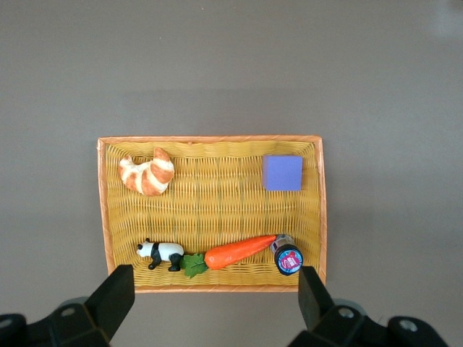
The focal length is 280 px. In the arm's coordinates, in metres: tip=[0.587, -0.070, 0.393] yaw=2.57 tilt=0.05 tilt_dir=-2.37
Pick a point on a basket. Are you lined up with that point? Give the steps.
Basket: pixel (215, 202)
Where the gripper would land: (227, 200)
Offset right in the picture ≈ -0.022 m
Offset up in the picture ≈ -0.005 m
Picture right, in the arm's axes = (cos(yaw), sin(yaw)) = (cos(2.57), sin(2.57)) = (-0.841, 0.541)
Picture up, in the arm's axes = (-sin(yaw), cos(yaw)) = (-0.541, -0.841)
Move = offset right × picture right + offset up × picture up = -0.022 × (-0.841, 0.541) + (-0.005) × (-0.541, -0.841) = (0.021, -0.008) m
Target = tip + move = (0.587, -0.070) + (0.021, -0.008) = (0.608, -0.078) m
Distance to move = √(0.021² + (-0.008)²) = 0.022 m
Lined up (within 0.02 m)? 0.022 ≥ 0.02, so no
